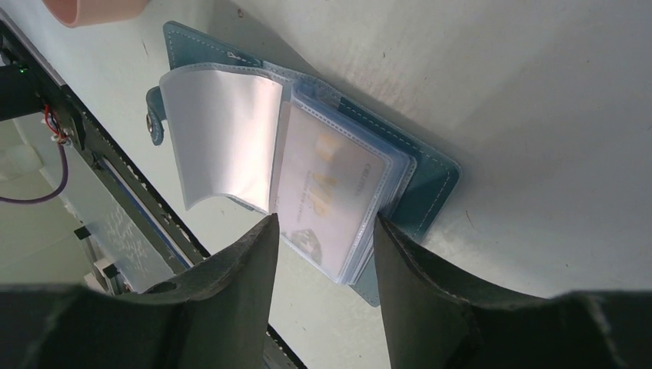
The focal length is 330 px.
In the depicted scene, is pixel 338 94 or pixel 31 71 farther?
pixel 31 71

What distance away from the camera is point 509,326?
4.4cm

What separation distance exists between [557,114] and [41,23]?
0.48 m

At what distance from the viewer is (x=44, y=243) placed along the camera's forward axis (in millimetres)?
1397

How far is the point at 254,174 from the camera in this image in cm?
18.6

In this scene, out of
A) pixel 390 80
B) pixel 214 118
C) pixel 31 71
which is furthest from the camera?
pixel 31 71

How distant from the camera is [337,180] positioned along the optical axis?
0.14 meters

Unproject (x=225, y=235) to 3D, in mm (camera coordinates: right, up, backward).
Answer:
(-92, -45, -294)

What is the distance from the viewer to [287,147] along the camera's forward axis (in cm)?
15.7

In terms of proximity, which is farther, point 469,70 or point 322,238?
point 322,238

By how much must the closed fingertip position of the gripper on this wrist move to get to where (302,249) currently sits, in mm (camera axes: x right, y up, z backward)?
(-13, -19, -36)

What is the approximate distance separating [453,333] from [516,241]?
85 millimetres

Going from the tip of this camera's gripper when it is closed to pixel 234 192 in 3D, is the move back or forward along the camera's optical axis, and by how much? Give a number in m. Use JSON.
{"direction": "forward", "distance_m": 0.046}

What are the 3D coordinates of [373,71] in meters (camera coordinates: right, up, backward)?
(0.017, 0.044, -0.130)

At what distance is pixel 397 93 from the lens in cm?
12.8

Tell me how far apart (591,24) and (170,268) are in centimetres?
48.6

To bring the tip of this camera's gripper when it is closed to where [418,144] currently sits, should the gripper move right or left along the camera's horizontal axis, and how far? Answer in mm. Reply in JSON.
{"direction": "right", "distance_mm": 35}

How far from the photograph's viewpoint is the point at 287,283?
0.26m

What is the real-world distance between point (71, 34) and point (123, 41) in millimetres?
112

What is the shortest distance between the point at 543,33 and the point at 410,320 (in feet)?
0.28

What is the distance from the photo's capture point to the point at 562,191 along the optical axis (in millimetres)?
106

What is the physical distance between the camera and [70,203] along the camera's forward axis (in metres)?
0.77

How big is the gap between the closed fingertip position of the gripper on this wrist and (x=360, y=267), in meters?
0.04

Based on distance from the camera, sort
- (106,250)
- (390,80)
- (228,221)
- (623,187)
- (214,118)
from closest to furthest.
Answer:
1. (623,187)
2. (390,80)
3. (214,118)
4. (228,221)
5. (106,250)

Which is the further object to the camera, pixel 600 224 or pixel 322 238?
pixel 322 238

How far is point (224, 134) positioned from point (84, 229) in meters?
0.82

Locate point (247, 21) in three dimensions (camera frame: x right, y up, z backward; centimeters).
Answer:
(-3.9, 8.0, -16.0)
